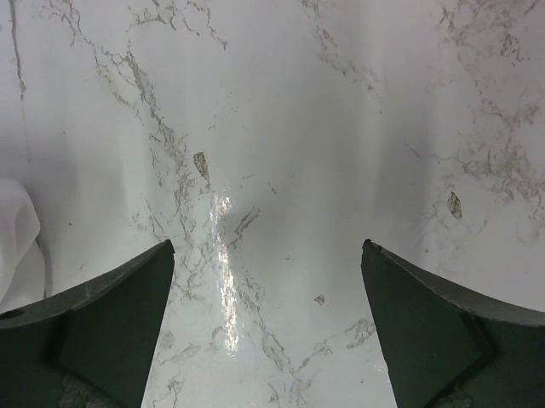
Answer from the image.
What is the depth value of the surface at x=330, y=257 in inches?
Approx. 7 inches
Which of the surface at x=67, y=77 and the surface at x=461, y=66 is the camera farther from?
The surface at x=67, y=77
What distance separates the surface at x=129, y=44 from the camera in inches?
Approx. 7 inches
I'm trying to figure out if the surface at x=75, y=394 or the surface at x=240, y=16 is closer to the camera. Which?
The surface at x=75, y=394
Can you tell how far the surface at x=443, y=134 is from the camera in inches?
Approx. 6 inches
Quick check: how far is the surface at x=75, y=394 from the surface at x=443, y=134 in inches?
Approx. 7 inches
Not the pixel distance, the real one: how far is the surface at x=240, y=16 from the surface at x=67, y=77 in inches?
Approx. 4 inches
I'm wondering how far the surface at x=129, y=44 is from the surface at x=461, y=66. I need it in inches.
Approx. 7 inches
